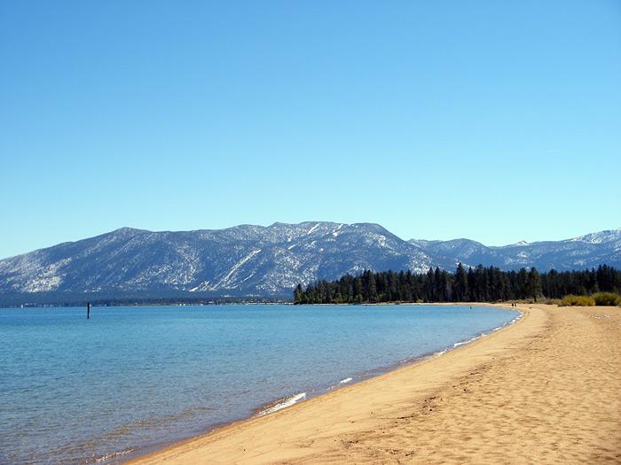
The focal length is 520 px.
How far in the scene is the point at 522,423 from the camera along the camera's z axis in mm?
13281

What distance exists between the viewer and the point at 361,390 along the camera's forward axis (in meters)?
23.8

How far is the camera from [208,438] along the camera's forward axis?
16.8 meters

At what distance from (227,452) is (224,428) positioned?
514cm

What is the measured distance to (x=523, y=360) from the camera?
27.7 meters

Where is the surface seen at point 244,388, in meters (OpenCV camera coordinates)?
(-3.54, 8.36, 27.84)

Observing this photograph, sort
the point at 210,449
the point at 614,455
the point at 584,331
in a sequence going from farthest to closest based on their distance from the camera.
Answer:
the point at 584,331, the point at 210,449, the point at 614,455

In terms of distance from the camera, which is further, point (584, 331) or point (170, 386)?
point (584, 331)

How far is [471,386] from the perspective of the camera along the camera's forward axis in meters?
20.5

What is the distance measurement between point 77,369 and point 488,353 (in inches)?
1164

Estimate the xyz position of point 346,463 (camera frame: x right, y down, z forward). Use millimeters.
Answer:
(763, 4917, 11047)

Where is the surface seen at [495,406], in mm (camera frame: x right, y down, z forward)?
(5666, 5327, 15938)

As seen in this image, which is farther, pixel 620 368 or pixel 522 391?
pixel 620 368

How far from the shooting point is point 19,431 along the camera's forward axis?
63.4ft

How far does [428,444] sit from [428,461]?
1.36 meters

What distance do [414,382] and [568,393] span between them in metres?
8.27

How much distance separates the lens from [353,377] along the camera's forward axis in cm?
3052

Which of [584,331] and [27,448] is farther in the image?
[584,331]

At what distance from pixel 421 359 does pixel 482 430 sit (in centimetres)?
2628

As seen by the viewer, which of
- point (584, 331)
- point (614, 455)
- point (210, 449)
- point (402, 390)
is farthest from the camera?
point (584, 331)

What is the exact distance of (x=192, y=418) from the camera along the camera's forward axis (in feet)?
68.9

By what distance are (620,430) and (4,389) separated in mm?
31046

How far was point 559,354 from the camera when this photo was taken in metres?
29.1
